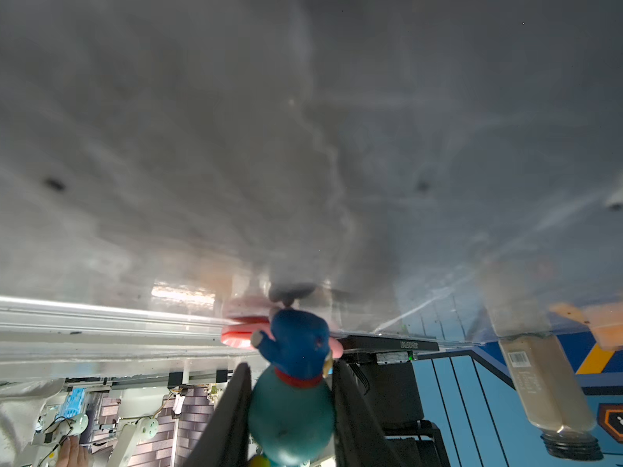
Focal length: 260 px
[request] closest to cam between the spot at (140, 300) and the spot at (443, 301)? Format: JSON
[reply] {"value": "spot at (140, 300)"}
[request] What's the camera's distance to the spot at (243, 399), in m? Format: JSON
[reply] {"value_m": 0.076}
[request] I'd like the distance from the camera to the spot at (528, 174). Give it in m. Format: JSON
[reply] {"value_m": 0.042}
